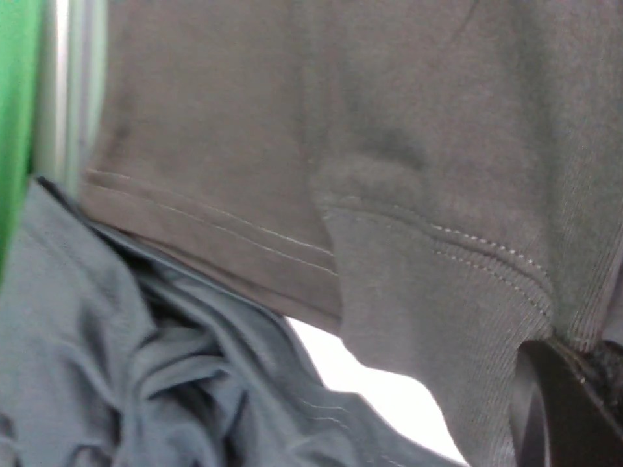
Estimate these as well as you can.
Please tell me the depth of pixel (x=272, y=279) as seen from the camera. A rough figure will do.
=> 0.20 m
Determine whether pixel (x=201, y=410) is positioned farther from the camera than pixel (x=505, y=405).
=> yes
Please determine whether pixel (x=138, y=125) is closer to the camera than pixel (x=498, y=213).
=> no
Give me the direct distance from pixel (x=201, y=410) to pixel (x=89, y=401). A rough figure will do.
=> 0.04 m
Give me the range from the camera to pixel (x=89, y=401). A rough figure will do.
=> 0.19 m
Compute the depth of pixel (x=169, y=27) in camera coordinates. A rough figure will do.
=> 0.19 m
Can you measure pixel (x=138, y=125) to pixel (x=272, y=279)? A rough figure will do.
=> 0.07 m
